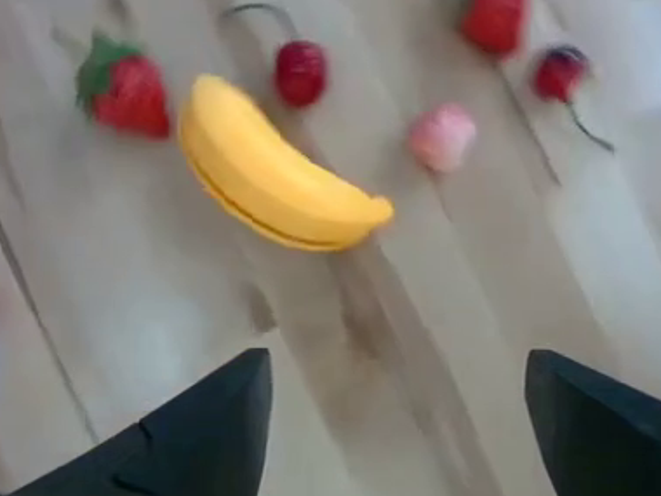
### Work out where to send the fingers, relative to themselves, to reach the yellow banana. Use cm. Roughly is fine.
4 cm to the left, 1 cm up, 12 cm forward.

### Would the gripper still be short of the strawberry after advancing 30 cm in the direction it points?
No.

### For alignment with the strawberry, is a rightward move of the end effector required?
No.

